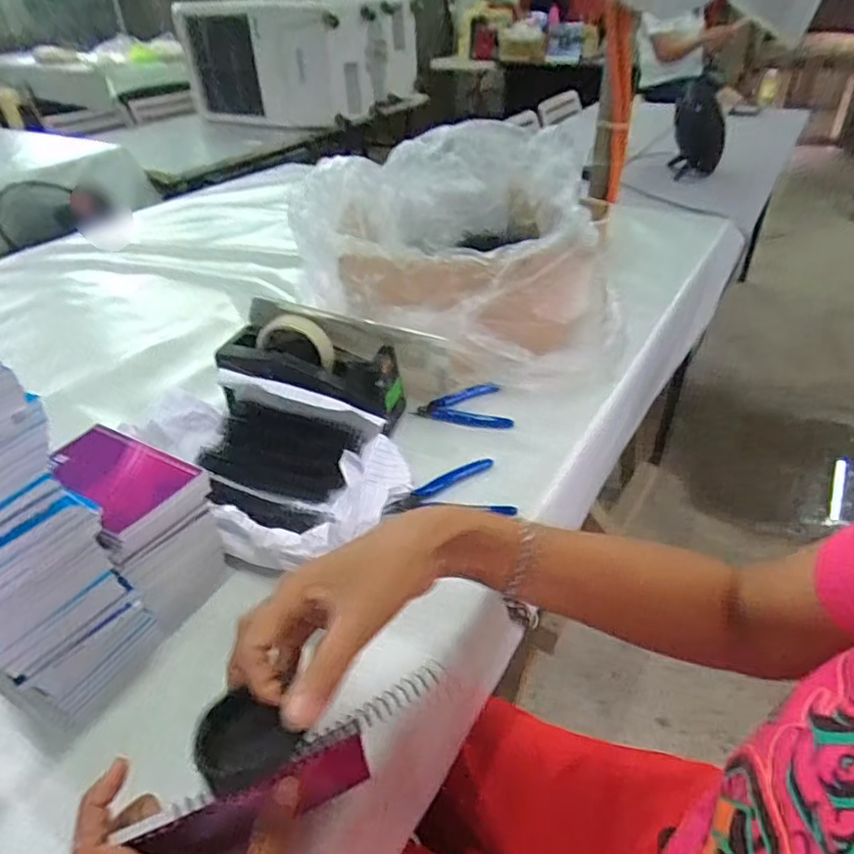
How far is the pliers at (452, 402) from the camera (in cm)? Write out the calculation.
Opposite edges: (416, 414), (513, 421)
True span across the view: about 11.9 cm
Span in pixels = sqrt((513 - 416)^2 + (421 - 414)^2) = 97 px
Focal length: about 600 px
Distance = focal length * true span / span in pixels = 600 * 11.9 / 97 = 73.6 cm
